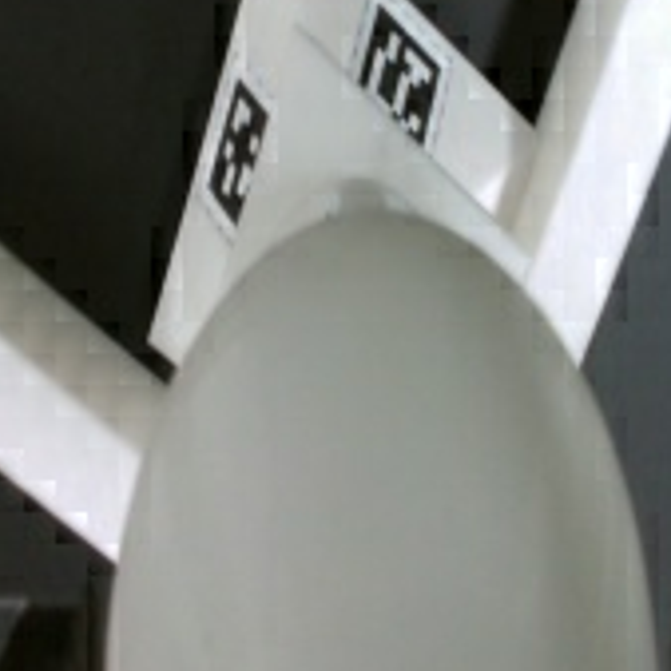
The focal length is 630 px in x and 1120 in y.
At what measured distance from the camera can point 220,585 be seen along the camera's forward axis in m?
0.064

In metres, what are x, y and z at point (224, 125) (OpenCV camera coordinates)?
(-0.032, -0.034, 0.179)

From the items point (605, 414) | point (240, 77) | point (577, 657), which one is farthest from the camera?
point (605, 414)

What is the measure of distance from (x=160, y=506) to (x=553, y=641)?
1.61 inches

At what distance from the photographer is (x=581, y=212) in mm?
163

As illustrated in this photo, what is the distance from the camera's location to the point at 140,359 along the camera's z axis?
0.199 metres

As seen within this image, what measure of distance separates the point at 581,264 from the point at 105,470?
0.432ft

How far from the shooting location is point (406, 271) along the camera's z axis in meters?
0.068

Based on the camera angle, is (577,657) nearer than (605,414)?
Yes

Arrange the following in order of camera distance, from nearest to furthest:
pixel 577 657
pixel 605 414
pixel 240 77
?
pixel 577 657
pixel 240 77
pixel 605 414

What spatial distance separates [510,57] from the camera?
18.6 cm

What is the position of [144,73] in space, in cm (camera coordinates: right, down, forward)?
(-5.6, -4.3, 18.4)

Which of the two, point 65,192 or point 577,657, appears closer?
point 577,657

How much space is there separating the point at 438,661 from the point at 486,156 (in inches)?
5.13

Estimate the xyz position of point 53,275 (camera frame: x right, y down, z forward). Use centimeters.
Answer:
(-8.6, -1.0, 19.3)

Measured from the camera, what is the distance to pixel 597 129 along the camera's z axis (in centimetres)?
15.9

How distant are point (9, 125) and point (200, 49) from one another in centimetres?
5.7

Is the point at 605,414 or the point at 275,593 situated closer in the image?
the point at 275,593

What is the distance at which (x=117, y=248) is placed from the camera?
0.193m

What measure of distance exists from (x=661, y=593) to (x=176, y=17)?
0.194m

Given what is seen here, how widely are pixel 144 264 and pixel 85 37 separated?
0.040 m

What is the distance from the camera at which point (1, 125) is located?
185 mm

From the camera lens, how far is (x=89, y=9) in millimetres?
181
